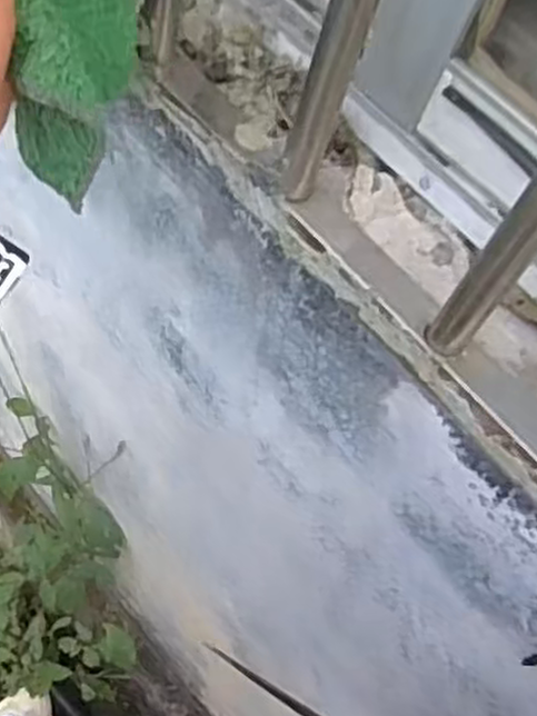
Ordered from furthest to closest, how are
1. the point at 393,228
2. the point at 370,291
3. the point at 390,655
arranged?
the point at 390,655, the point at 393,228, the point at 370,291

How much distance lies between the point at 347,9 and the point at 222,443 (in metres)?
0.35

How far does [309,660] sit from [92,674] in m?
0.53

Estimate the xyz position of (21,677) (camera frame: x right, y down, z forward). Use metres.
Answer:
(-0.368, 0.479, 1.160)

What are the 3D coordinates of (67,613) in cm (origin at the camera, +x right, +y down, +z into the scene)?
(-28.0, 35.7, 110.5)

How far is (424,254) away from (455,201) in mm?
33

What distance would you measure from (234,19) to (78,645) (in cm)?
88.6

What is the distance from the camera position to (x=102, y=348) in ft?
2.40

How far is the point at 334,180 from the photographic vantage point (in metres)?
0.48

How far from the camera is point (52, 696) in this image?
49.68 inches

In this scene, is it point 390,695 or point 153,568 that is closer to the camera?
point 390,695

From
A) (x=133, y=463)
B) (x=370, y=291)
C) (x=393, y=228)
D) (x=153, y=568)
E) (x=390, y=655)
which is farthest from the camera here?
(x=153, y=568)

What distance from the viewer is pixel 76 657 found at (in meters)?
1.14

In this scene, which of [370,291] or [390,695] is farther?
[390,695]

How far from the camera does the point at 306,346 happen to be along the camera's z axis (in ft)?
1.60

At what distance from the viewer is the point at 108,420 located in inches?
32.17

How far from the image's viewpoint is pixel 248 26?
52.8 centimetres

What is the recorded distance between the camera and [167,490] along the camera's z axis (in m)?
0.79

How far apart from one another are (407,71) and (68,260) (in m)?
0.33

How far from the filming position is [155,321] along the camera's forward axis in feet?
2.02

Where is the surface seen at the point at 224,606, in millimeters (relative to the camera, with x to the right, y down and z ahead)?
(-46, 258, 842)

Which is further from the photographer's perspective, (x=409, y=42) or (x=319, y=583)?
(x=319, y=583)

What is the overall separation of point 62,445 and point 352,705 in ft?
1.48
